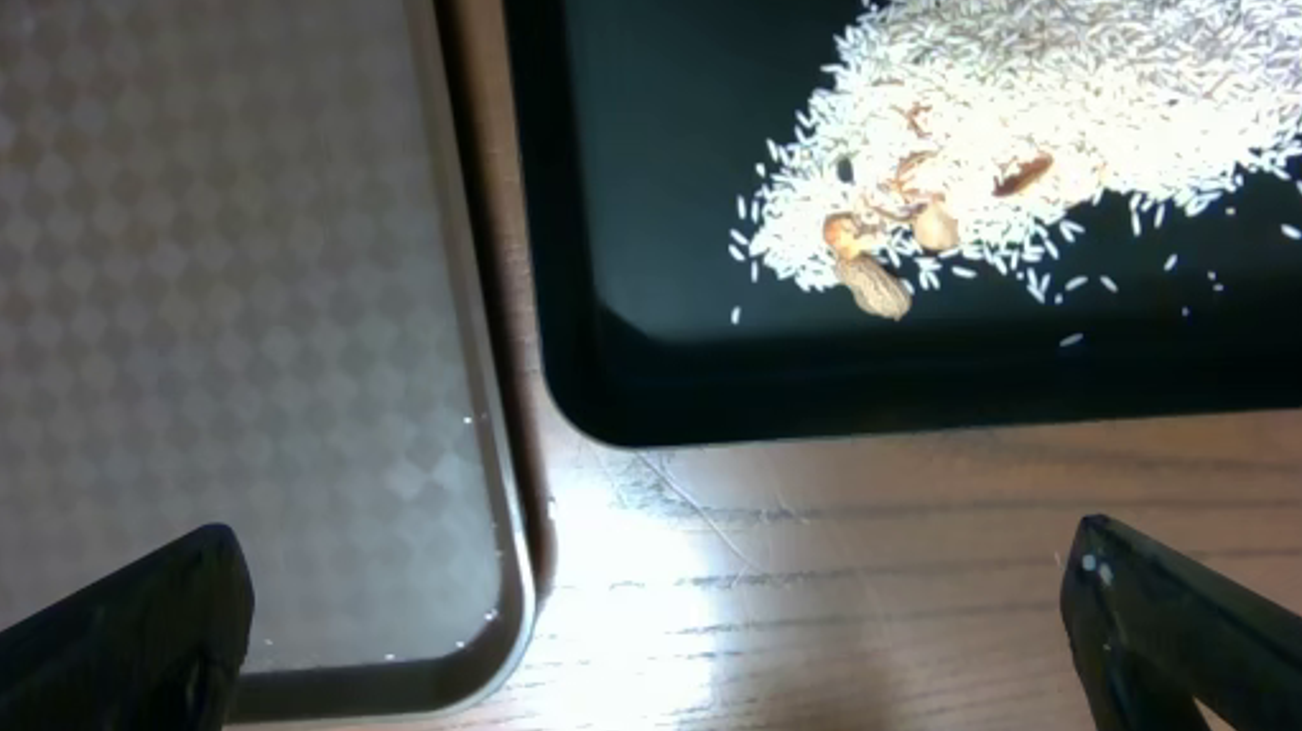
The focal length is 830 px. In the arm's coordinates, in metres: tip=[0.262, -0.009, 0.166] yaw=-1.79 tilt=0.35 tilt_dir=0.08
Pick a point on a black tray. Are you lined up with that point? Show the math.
Black tray: pixel (673, 26)
Going straight down, the gripper lands at: (698, 346)
Gap right in the image ≈ -0.009 m
Gap up in the image ≈ 0.100 m
Image right, in the arm's axes = (cos(yaw), sin(yaw)) = (cos(-1.79), sin(-1.79)) = (-0.217, -0.976)
Image up, in the arm's axes = (-sin(yaw), cos(yaw)) = (0.976, -0.217)
Move = gap right * image right + gap up * image up = -0.009 * (-0.217, -0.976) + 0.100 * (0.976, -0.217) = (0.100, -0.013) m
New position = tip + move = (0.262, -0.009) + (0.100, -0.013) = (0.362, -0.022) m
Distance to move = sqrt(0.100^2 + (-0.013)^2) = 0.101 m
Lined up (within 0.02 m)? 0.101 >= 0.02, so no
